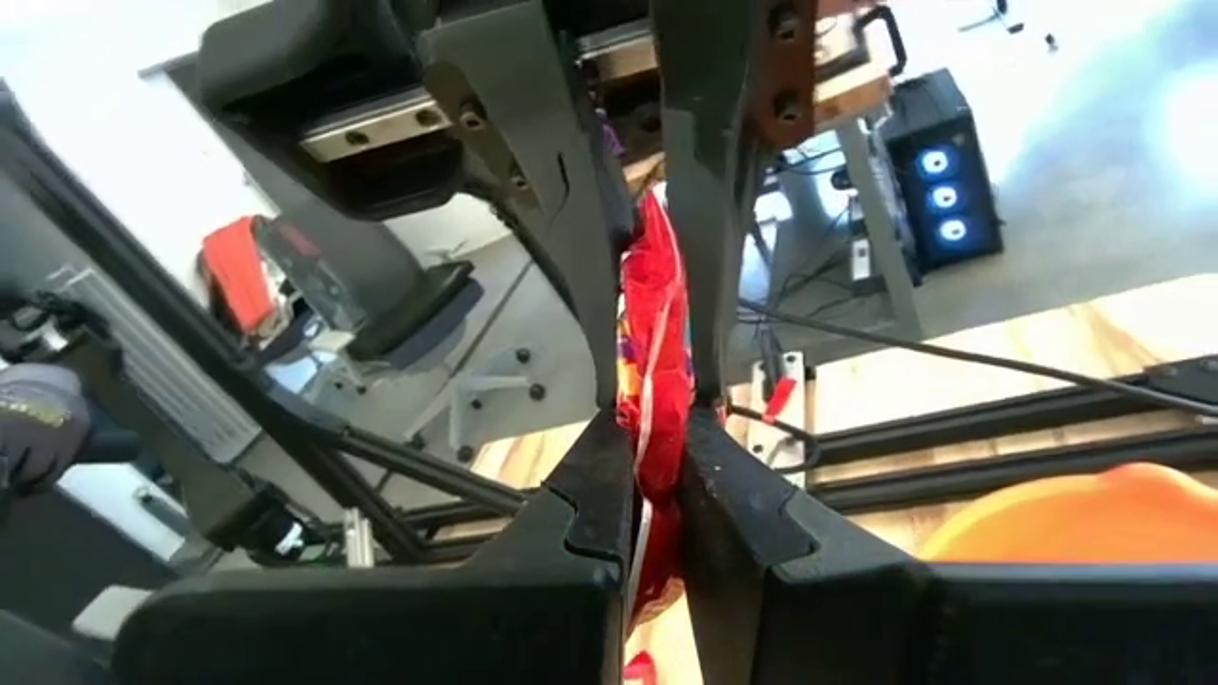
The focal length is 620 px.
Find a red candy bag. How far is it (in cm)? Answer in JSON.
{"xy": [653, 354], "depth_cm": 9.7}
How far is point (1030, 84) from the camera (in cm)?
278.5
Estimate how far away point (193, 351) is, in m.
0.539
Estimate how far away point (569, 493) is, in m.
0.073
